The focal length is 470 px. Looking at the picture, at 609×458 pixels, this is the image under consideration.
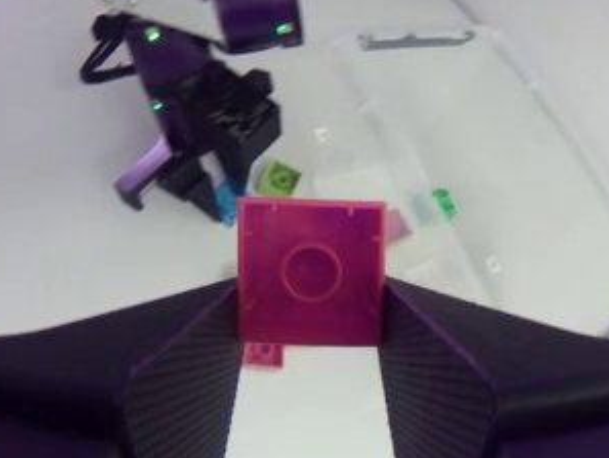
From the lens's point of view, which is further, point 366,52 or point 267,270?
point 366,52

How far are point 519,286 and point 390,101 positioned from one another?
0.221m

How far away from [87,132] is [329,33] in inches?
13.25

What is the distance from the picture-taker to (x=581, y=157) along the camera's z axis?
33.8 centimetres

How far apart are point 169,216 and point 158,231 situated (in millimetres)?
17

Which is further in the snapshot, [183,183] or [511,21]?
[511,21]

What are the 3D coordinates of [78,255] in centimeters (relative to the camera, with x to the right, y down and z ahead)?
(-19.6, 2.8, 37.5)

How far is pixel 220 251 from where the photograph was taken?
1.351 feet

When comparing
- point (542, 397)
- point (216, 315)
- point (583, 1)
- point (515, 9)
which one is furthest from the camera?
point (515, 9)

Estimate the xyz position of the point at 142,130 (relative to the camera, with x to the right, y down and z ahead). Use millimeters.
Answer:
(-165, -96, 445)

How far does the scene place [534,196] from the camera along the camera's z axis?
1.269ft

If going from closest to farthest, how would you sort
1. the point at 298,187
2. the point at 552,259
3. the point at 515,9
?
1. the point at 552,259
2. the point at 298,187
3. the point at 515,9

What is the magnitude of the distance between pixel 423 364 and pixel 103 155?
0.421 meters

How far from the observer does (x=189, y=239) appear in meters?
0.409

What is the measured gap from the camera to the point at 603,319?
30.9 centimetres

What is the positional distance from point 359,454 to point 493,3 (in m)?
0.677

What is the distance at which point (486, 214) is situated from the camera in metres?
0.443

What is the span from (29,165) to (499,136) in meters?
0.453

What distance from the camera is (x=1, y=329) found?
1.070 ft

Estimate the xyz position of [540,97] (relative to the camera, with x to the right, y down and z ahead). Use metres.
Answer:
(0.207, -0.110, 0.359)

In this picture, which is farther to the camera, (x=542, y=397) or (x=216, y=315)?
(x=216, y=315)

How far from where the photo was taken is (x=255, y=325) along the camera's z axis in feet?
0.327

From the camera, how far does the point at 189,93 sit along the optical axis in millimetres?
301
